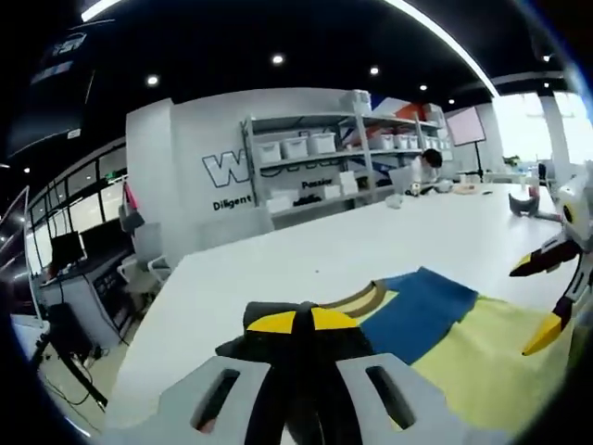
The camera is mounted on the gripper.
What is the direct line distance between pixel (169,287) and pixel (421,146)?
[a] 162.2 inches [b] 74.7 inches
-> a
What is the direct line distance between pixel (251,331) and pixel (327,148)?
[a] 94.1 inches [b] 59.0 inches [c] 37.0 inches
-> a
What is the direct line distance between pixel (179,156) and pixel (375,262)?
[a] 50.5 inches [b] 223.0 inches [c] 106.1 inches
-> c
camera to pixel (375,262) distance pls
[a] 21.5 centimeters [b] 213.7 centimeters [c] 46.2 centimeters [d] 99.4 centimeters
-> c
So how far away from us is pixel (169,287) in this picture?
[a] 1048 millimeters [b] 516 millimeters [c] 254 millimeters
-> b
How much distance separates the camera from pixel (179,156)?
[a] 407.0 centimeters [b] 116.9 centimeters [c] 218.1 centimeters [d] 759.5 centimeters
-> c
